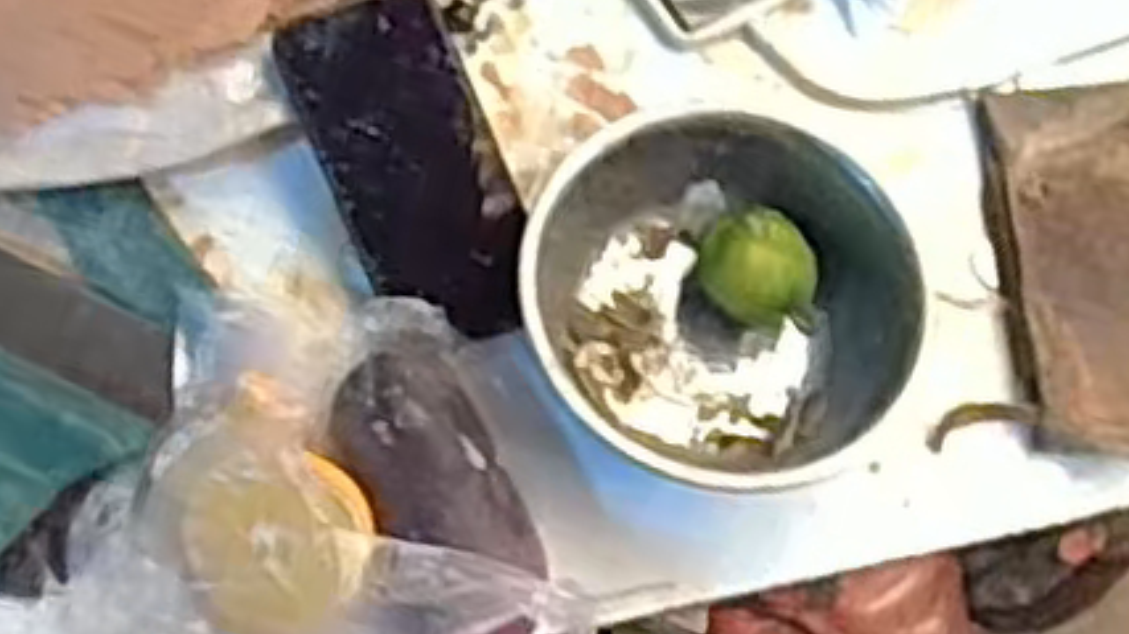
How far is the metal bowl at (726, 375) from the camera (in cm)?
68.9
